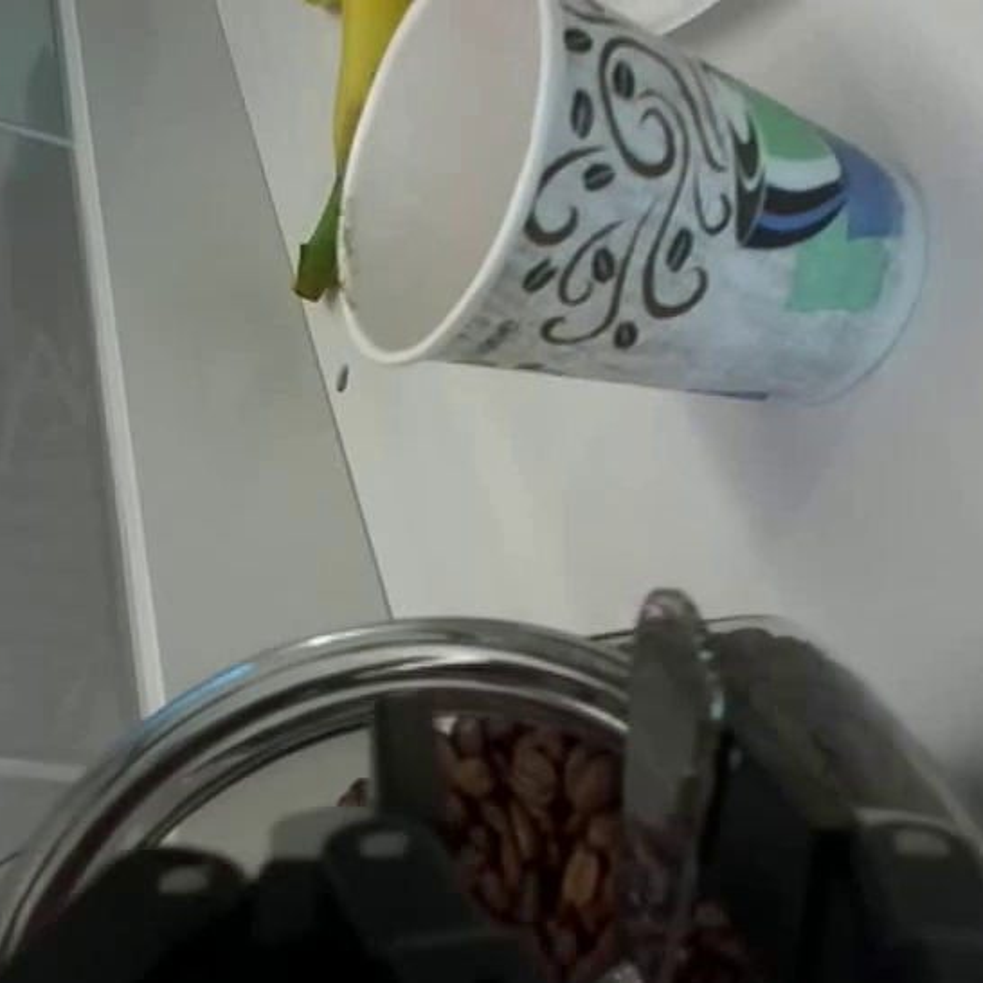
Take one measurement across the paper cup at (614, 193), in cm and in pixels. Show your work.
Real span ≈ 13.1 cm
Edge pixels: (348, 168), (920, 222)
Span in the image = √((920 - 348)² + (222 - 168)²) = 575 px
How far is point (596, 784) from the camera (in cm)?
22.0
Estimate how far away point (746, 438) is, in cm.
34.8
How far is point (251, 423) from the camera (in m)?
0.57
